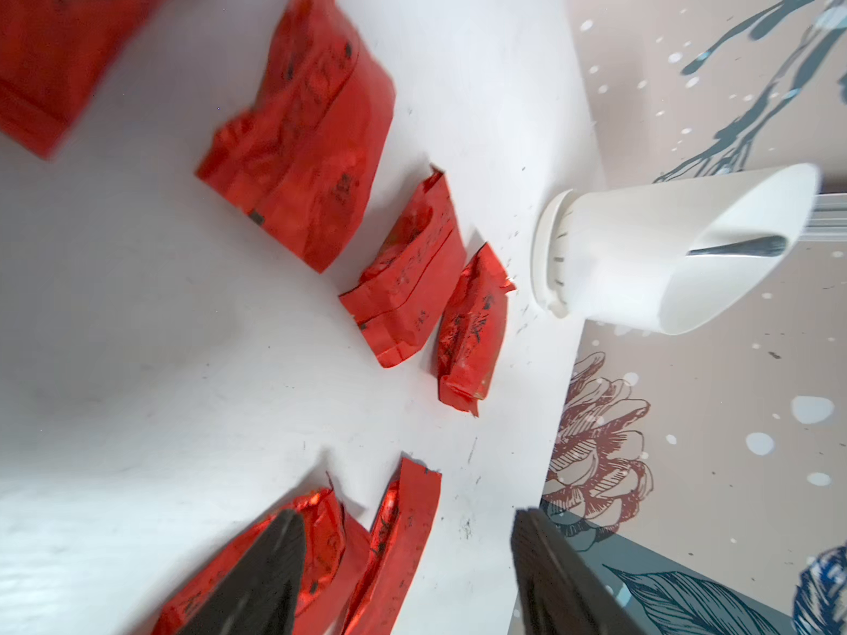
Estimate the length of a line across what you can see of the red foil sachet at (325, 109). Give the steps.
Physical size ~ 7.6 cm
Edges: (261, 226), (363, 43)
Size in the image = sqrt((363 - 261)**2 + (226 - 43)**2) = 210 px
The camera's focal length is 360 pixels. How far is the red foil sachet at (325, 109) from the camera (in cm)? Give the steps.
Depth = focal length * physical size / size in the image = 360 * 7.6 / 210 = 13.0 cm
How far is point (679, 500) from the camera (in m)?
0.44
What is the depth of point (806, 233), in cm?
45.6
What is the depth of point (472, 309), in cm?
22.7
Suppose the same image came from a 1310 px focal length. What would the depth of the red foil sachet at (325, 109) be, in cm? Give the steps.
Depth = focal length * physical size / size in the image = 1310 * 7.6 / 210 = 47.4 cm
